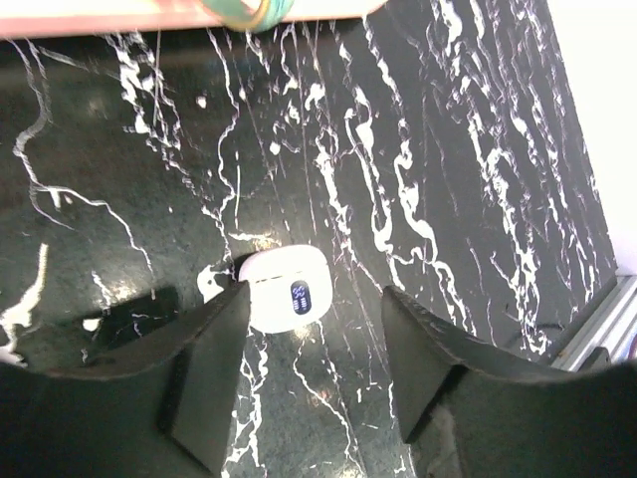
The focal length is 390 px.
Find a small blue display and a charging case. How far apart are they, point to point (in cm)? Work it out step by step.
Small blue display: at (302, 303), depth ≈ 20.7 cm
Charging case: at (289, 278), depth ≈ 20.5 cm
Gap across the image ≈ 1.5 cm
Depth gap = 20.7 − 20.5 = 0.2 cm
Distance = √(gap across the image² + depth gap²) = √(1.5² + 0.2²) = 1.5 cm
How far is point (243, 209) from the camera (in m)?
0.22
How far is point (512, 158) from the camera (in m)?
0.41
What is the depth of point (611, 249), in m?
0.55
